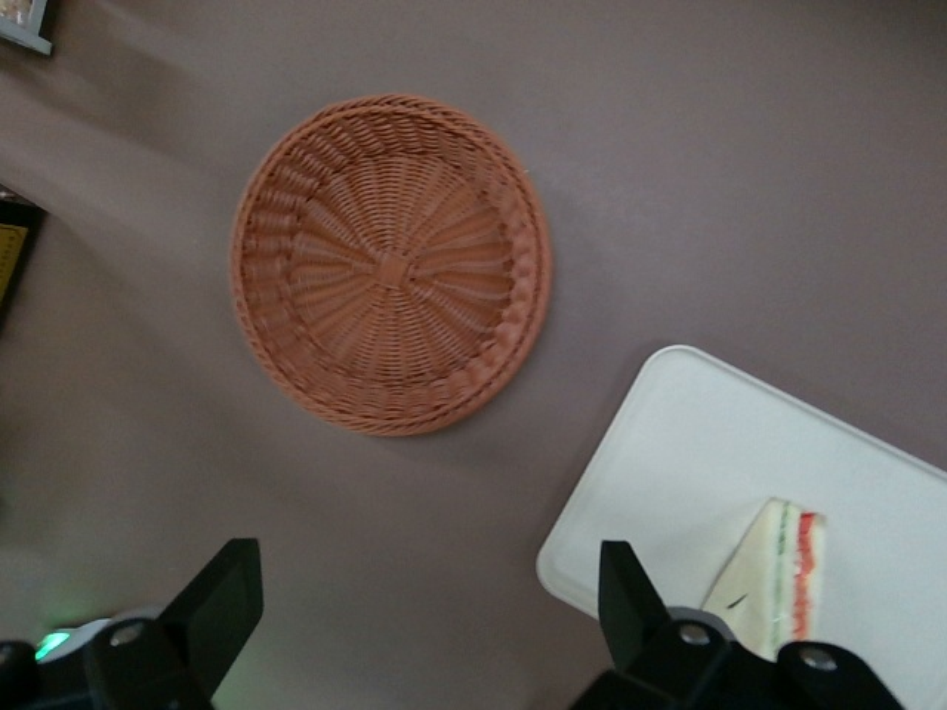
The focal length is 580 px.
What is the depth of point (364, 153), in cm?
52.8
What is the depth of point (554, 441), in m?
0.539
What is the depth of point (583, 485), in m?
0.536
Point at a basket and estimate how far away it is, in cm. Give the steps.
Pixel: (392, 265)
Edges: (363, 99), (418, 432)
Apparent size = sqrt((418 - 363)^2 + (432 - 99)^2) = 338 px
True size: about 29.0 cm
Depth = focal length * true size / apparent size = 580 * 29.0 / 338 = 49.8 cm
